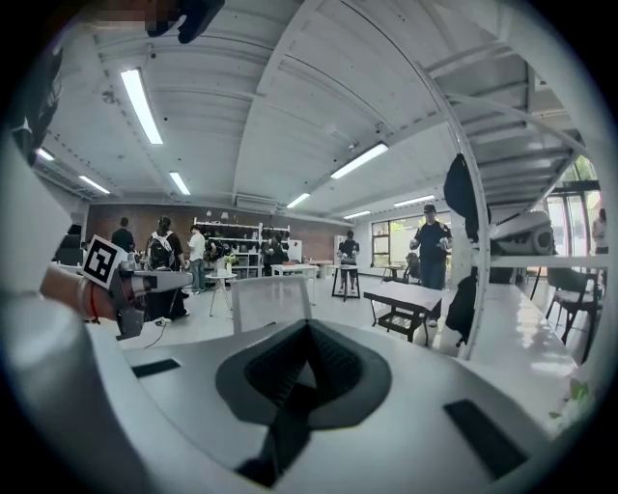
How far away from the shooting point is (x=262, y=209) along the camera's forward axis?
4753 mm

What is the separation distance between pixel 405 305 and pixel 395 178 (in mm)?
3416

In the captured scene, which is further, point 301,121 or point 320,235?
point 320,235

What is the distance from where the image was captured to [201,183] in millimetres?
3234

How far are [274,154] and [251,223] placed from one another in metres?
2.617

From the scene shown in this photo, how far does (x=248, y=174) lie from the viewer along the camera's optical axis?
3.116 metres

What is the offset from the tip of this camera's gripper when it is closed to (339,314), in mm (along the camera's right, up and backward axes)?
(504, -1146, -2349)

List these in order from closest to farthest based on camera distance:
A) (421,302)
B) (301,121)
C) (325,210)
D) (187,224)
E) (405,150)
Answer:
(421,302) < (301,121) < (405,150) < (187,224) < (325,210)

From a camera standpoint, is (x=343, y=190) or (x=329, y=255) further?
(x=329, y=255)

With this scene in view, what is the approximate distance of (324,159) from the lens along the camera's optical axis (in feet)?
8.848

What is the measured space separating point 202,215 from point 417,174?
6.183 m

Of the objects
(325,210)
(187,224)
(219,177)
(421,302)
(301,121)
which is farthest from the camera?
(325,210)

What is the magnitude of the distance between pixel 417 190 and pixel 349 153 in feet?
7.416

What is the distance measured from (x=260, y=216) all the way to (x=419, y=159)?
4741 millimetres

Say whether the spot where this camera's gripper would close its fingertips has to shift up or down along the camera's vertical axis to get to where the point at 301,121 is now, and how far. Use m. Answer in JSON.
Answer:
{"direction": "up", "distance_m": 1.916}

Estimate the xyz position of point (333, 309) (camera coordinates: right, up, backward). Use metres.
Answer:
(0.420, -1.192, -2.659)

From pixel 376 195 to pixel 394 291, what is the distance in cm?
379.3

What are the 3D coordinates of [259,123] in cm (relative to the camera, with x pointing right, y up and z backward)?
(-79.3, 187.0, -171.8)

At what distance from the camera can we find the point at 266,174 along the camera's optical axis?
10.435ft

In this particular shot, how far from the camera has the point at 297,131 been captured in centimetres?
194.0

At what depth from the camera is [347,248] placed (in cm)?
357.0

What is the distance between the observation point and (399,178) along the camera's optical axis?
124.02 inches

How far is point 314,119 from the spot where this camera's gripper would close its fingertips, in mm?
2489

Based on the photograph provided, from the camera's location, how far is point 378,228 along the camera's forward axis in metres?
5.346

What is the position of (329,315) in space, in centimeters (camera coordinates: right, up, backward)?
(31.2, -119.4, -238.0)

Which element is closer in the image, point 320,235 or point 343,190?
point 343,190

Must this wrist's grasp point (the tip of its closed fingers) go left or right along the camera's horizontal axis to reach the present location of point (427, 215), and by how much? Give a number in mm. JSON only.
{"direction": "right", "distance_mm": 1706}
